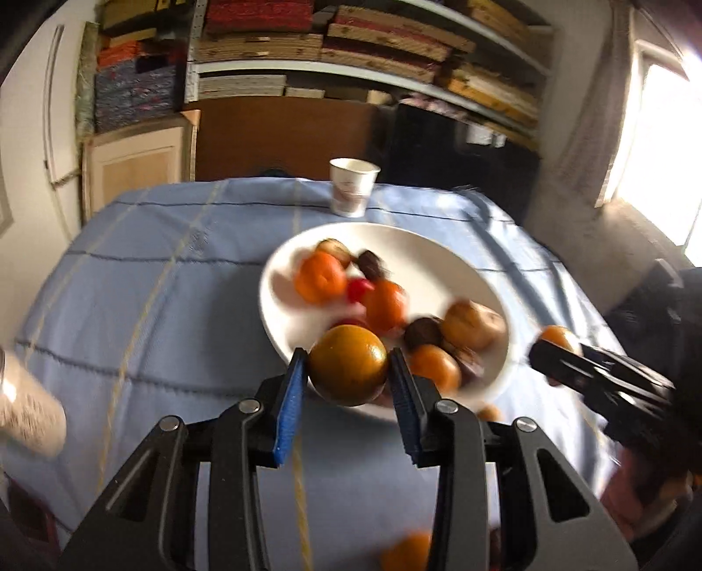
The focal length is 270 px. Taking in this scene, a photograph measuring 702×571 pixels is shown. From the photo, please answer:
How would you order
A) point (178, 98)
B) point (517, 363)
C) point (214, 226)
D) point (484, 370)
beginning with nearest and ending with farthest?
point (484, 370) < point (517, 363) < point (214, 226) < point (178, 98)

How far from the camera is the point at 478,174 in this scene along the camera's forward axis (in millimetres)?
1194

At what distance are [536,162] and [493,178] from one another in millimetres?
352

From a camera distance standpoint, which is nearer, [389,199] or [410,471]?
[410,471]

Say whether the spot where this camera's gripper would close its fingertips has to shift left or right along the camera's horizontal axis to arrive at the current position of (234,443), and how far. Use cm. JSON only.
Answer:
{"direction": "left", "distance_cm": 3.1}

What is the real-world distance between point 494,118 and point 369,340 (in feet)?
5.201

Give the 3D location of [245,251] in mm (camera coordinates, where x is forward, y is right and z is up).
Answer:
(320, -127, 48)

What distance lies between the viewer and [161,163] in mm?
876

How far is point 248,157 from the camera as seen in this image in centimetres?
103.9

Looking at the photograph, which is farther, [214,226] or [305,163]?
[305,163]

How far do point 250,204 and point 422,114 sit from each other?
97.5 cm

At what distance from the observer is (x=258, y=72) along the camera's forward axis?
85.2cm

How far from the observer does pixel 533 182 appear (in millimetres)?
1238

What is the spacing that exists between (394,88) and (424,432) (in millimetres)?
1450

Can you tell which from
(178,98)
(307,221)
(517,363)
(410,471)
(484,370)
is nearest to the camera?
(410,471)

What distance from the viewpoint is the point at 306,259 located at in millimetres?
244

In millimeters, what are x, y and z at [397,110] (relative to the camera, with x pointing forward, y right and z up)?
(958, 216, 767)

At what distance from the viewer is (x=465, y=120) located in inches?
46.05

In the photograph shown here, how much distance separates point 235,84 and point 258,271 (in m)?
1.115

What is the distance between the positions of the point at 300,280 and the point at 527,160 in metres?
1.587

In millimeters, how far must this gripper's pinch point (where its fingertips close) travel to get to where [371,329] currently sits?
102

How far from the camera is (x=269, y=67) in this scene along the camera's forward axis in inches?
32.17

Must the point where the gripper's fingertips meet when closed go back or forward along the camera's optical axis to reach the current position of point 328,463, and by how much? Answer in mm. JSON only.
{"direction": "forward", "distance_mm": 30}

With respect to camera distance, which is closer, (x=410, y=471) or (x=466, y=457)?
(x=466, y=457)

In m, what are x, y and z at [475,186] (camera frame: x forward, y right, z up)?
(1.232, 0.676, 0.541)

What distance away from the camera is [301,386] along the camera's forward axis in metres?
0.103

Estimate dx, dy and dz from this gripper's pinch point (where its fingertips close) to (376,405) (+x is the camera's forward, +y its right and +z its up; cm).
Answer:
(4.1, 2.0, -4.4)
